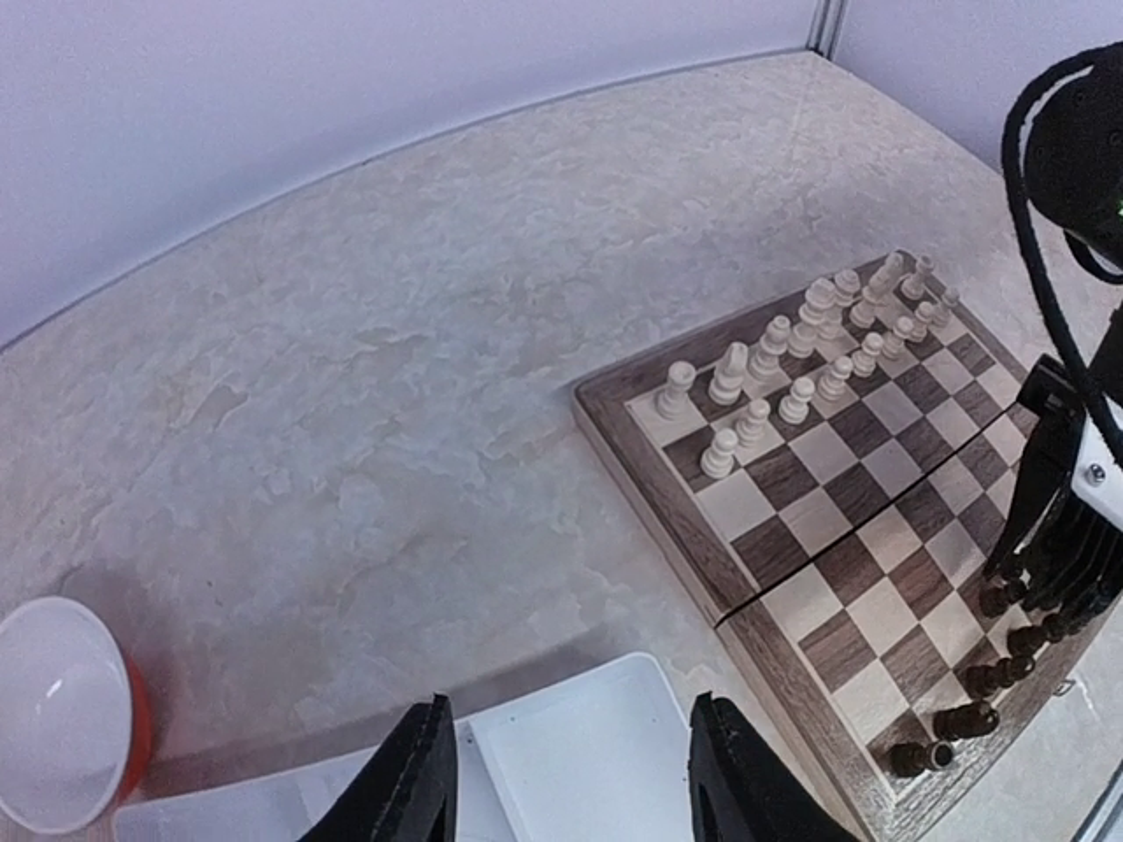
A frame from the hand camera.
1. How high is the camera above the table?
29.3 centimetres
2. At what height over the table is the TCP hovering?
18.6 centimetres
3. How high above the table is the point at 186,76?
12.9 centimetres
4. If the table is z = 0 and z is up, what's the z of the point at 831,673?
2.5 centimetres
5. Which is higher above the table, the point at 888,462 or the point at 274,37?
the point at 274,37
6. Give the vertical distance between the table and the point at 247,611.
0.0 centimetres
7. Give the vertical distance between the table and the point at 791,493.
2.6 centimetres
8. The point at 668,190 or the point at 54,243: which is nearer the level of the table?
the point at 668,190
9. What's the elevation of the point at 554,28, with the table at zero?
6.4 centimetres
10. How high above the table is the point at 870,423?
2.6 centimetres
